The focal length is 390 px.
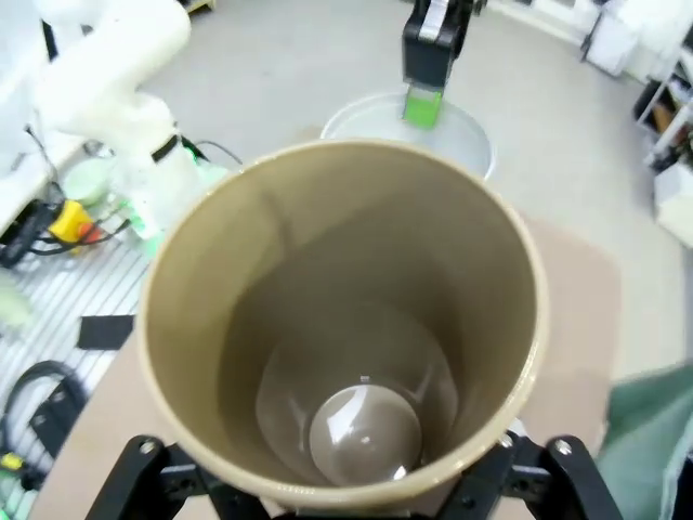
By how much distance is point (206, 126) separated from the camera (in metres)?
1.884

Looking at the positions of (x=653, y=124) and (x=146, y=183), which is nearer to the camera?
(x=146, y=183)

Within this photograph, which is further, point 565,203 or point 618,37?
point 618,37

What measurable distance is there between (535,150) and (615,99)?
1310mm

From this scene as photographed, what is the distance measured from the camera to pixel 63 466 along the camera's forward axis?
1.132ft

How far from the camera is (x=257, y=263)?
0.127 metres

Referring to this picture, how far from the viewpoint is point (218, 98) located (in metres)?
2.001

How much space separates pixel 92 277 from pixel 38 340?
0.166 meters

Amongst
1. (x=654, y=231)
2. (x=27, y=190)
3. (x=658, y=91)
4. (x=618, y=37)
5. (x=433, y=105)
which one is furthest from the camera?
(x=618, y=37)

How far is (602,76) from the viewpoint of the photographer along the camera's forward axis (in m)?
2.533

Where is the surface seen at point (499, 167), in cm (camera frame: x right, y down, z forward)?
(74.5, -51.1, 184.1)

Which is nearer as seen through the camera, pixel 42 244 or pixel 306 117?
pixel 42 244

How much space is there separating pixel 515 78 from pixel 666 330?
1.840m

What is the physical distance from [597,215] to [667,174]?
1.974 feet

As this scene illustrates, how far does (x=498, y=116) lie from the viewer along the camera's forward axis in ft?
6.695

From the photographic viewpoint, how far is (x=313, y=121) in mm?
1925

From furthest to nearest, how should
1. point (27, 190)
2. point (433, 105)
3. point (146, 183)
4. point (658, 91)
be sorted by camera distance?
point (658, 91) > point (27, 190) > point (146, 183) > point (433, 105)

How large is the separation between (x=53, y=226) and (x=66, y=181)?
144 millimetres

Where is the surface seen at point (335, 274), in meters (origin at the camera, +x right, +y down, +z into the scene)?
(-0.006, 0.002, 0.146)

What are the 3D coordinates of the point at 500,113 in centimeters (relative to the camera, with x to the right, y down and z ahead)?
(87.1, -90.9, 206.2)

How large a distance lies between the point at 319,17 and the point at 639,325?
2852 millimetres

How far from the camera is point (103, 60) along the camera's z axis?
1.201 ft

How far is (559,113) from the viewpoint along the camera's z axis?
214.0 centimetres
